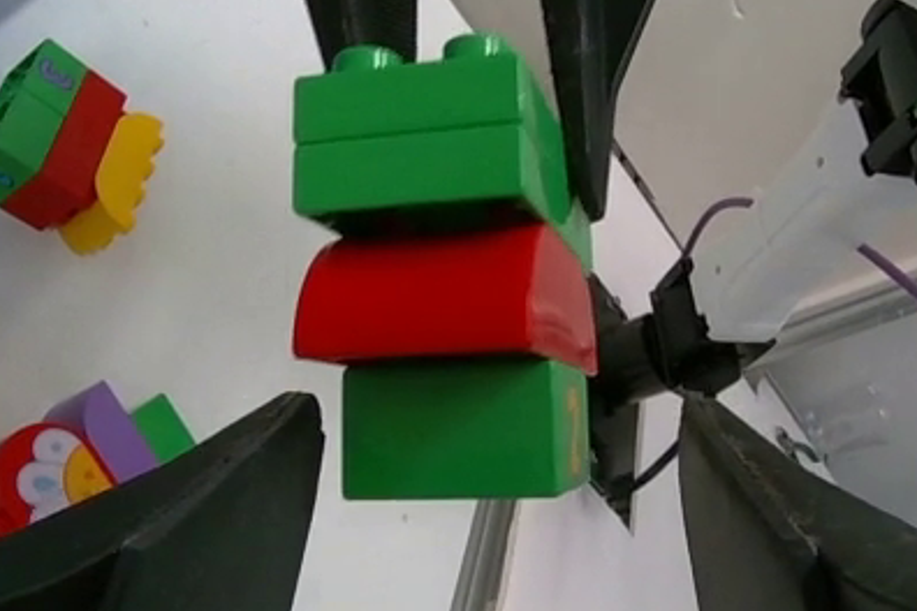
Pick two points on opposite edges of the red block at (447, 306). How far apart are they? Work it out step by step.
True size ≈ 1.6 cm
Opposite edges: (445, 355), (450, 237)
Apparent size = √((450 − 445)² + (355 − 237)²) = 118 px
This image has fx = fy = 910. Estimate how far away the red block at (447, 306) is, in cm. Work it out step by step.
Distance = focal length × true size / apparent size = 910 × 1.6 / 118 = 12.3 cm
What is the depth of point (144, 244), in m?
0.41
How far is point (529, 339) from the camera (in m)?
0.11
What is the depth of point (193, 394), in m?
0.41
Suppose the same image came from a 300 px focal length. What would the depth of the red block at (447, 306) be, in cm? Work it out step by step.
Distance = focal length × true size / apparent size = 300 × 1.6 / 118 = 4.1 cm
